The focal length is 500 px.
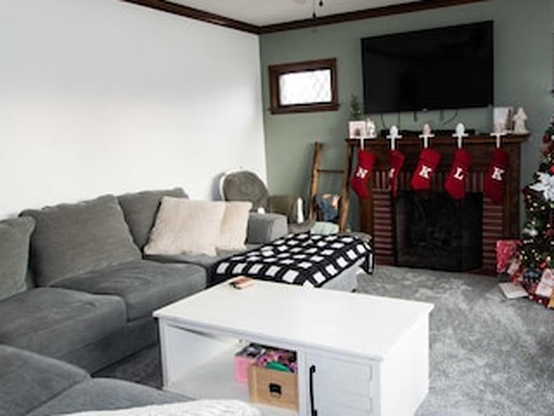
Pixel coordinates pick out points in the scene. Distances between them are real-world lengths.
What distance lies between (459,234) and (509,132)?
103 centimetres

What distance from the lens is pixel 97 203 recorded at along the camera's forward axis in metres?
3.68

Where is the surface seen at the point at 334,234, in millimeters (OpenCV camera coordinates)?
(499, 217, 4090)

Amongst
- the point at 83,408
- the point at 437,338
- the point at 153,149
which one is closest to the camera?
the point at 83,408

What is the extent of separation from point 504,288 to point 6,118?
3681 mm

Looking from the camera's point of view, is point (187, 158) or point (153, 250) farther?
point (187, 158)

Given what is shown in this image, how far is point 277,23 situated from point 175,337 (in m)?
3.77

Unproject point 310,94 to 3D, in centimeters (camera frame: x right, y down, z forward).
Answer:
(39, -123, 529)

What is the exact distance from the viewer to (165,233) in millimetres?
3823

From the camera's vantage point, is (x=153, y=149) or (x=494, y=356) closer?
(x=494, y=356)

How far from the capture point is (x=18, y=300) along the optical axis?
288 cm

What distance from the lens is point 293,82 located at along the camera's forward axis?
540 cm

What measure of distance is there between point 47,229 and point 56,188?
551 millimetres

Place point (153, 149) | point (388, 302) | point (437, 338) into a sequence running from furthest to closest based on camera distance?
point (153, 149), point (437, 338), point (388, 302)

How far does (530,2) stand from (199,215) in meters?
3.27

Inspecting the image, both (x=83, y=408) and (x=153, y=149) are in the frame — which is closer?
(x=83, y=408)

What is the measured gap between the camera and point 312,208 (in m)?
5.16

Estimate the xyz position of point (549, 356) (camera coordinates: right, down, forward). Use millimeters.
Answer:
(1525, 826, 2632)

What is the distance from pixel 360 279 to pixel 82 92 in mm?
2635

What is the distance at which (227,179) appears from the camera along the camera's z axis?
4884 millimetres

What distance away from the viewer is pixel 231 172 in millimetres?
5198

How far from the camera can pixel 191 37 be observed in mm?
4707

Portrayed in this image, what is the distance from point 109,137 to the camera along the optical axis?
409 centimetres
